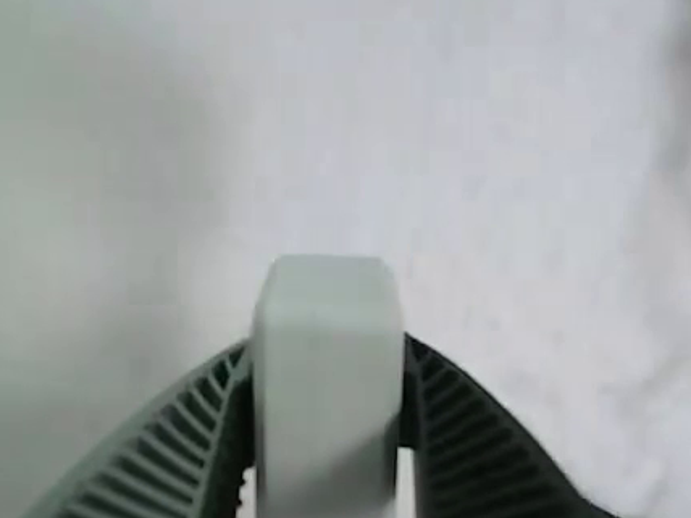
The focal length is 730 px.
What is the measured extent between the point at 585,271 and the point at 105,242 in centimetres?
12.0

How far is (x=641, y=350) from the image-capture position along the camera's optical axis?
191 mm

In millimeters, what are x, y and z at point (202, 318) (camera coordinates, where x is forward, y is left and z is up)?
(191, 37, -16)

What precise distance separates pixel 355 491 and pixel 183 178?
9.5 cm

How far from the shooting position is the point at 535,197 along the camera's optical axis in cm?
17.8

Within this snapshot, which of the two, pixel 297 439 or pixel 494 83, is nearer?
pixel 297 439

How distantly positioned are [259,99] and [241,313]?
0.056m

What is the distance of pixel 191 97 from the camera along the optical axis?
17.0cm

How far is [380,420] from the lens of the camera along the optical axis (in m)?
0.108

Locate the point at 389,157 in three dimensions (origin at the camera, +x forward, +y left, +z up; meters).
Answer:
(0.174, -0.011, 0.024)

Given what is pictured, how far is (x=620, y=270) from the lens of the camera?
0.184m

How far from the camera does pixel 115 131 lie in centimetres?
17.3

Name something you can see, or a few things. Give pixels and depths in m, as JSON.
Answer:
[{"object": "tabletop", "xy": [60, 83], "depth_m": 0.168}]

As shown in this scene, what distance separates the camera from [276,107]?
171 mm

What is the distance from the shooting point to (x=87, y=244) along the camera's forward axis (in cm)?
18.5

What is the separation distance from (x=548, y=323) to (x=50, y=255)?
0.420 feet
